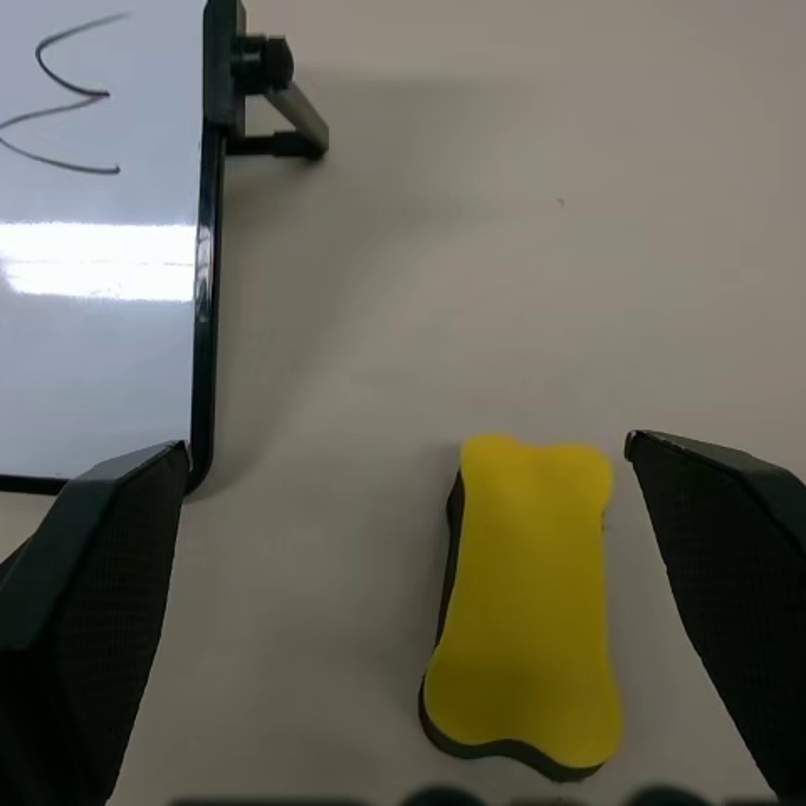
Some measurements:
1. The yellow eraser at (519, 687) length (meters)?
Probably 0.068 meters.
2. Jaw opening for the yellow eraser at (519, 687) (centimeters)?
Maybe 3.4 centimeters.
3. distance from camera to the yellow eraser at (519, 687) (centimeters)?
It's 13.5 centimeters away.
